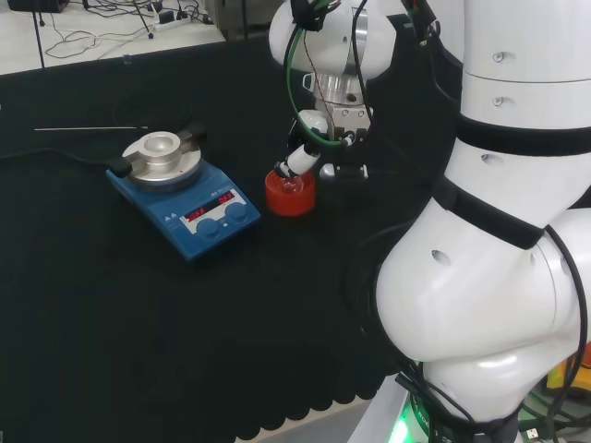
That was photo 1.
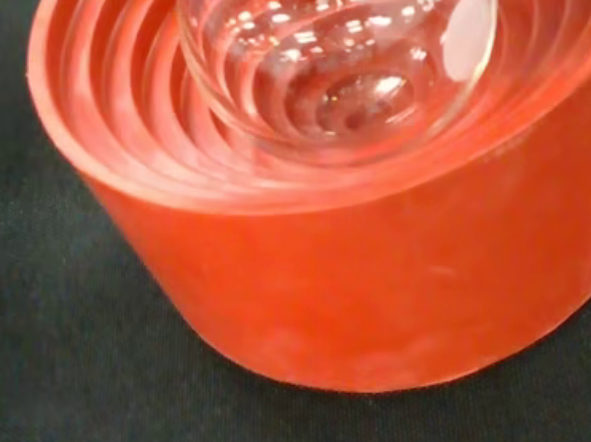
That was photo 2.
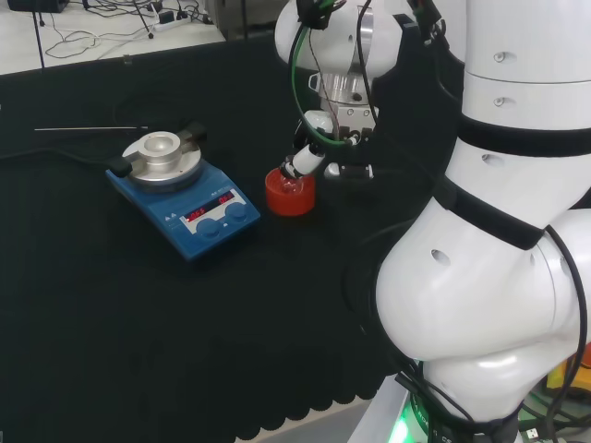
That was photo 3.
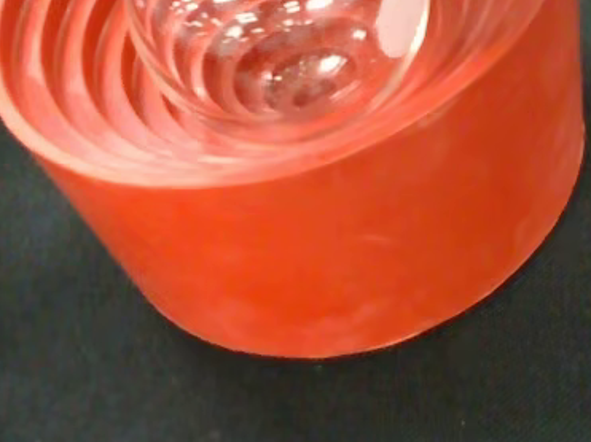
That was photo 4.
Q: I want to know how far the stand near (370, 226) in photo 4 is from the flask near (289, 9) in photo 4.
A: 0.039 metres
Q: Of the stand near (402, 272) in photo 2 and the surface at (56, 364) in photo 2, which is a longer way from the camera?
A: the surface at (56, 364) in photo 2
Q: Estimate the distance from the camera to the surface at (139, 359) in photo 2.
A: 0.175 metres
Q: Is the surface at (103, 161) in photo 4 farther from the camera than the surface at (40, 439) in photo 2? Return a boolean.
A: false
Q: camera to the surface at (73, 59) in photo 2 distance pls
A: 0.155 metres
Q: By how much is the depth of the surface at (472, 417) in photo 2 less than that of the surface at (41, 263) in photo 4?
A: 0.041 metres
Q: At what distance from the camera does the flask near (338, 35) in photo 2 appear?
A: 0.146 metres
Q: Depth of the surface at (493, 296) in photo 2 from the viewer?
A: 0.141 metres
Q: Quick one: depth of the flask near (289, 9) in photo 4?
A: 0.152 metres
